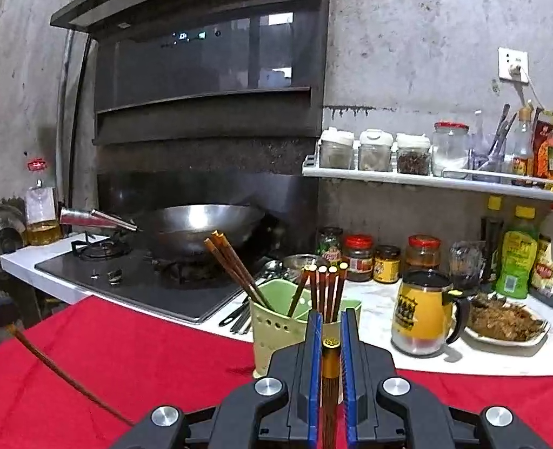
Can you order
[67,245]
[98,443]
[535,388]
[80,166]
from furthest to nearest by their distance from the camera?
1. [80,166]
2. [67,245]
3. [535,388]
4. [98,443]

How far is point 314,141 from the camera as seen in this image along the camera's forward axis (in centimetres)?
89.4

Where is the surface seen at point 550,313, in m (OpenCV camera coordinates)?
(0.647, 0.212, 0.576)

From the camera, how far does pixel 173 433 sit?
0.193ft

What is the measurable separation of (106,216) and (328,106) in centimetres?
62.7

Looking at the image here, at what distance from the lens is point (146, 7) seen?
856 mm

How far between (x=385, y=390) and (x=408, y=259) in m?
0.78

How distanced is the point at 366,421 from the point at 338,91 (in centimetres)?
89.3

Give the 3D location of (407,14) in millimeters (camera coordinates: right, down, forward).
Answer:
(329, -582, 726)

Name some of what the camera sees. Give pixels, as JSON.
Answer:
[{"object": "chopstick", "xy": [328, 404]}]

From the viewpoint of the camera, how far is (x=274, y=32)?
0.81 meters

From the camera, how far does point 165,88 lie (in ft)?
3.22

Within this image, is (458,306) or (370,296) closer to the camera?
(458,306)

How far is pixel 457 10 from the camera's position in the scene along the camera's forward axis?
668 mm

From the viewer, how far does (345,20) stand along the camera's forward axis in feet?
2.60

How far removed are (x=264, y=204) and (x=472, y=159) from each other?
58.9 centimetres

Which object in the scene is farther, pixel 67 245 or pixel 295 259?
pixel 67 245

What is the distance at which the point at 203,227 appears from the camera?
0.97 metres
